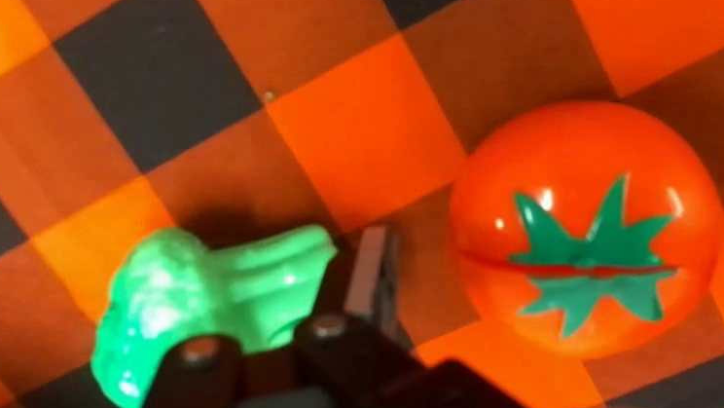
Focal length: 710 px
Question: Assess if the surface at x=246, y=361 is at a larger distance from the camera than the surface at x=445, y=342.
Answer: nope

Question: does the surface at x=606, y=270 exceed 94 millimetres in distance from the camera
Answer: yep

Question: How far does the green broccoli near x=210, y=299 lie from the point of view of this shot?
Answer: 168 millimetres

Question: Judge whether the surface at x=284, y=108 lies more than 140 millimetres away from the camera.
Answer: yep

